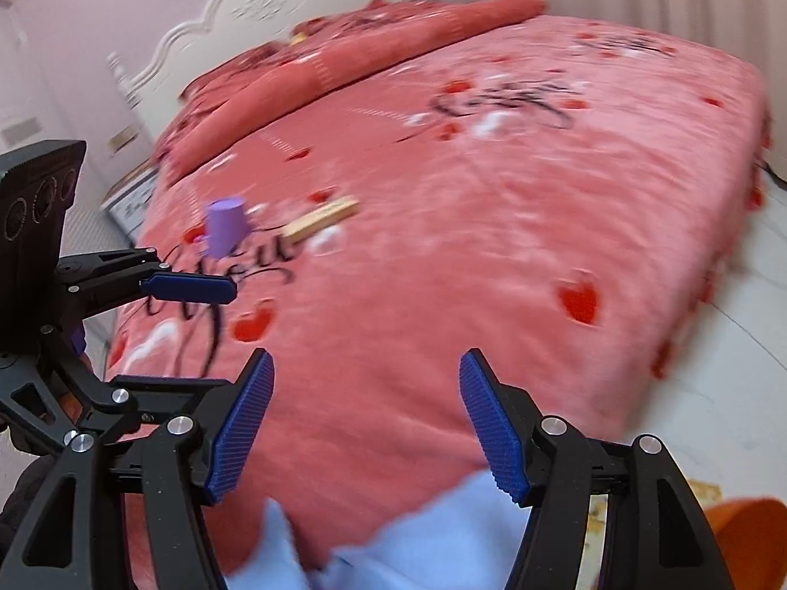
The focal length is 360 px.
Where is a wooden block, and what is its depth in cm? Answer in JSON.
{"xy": [339, 209], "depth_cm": 41.6}
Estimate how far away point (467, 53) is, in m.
0.885
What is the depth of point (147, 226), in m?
0.724
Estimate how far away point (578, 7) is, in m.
1.132
